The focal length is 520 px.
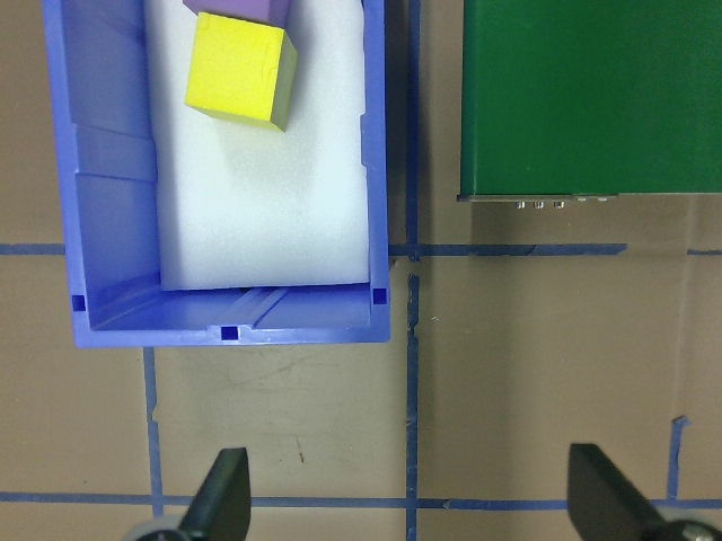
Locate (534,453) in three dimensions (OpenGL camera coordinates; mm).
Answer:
(153, -166, -474)

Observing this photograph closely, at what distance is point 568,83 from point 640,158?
0.074 metres

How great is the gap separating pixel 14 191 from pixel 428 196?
0.364 meters

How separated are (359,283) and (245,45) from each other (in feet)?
0.631

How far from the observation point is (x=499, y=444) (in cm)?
47.4

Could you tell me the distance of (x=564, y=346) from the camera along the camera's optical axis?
459 mm

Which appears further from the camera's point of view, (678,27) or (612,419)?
(612,419)

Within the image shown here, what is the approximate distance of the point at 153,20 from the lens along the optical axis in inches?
15.80

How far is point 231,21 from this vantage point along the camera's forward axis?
0.347 meters

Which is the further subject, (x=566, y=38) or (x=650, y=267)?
(x=650, y=267)

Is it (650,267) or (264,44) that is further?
(650,267)

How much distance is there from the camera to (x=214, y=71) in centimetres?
35.2

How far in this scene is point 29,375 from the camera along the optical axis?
0.482 metres

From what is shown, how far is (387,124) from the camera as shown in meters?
0.440

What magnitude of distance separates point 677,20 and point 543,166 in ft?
0.433

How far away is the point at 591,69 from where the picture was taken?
1.190 feet

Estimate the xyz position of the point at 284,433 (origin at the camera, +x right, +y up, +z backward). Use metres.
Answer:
(-0.074, -0.150, -0.480)

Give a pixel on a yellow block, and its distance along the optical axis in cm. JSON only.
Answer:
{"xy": [239, 70], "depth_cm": 35.2}
